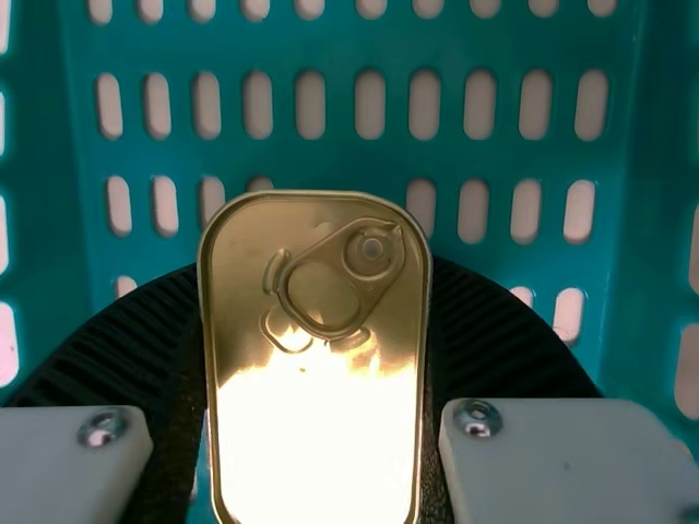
Range to the spot at 608,52? Use a full sentence.
The spot at 608,52 lies at roughly 137 millimetres from the camera.
What's the distance to the gold can at pixel 318,361 from the camera position? Use a full sentence.
The camera's distance to the gold can at pixel 318,361 comes out to 108 millimetres.
Estimate depth: the spot at 678,299. Use a full sentence.
From where the picture was taken, the spot at 678,299 is about 128 millimetres away.
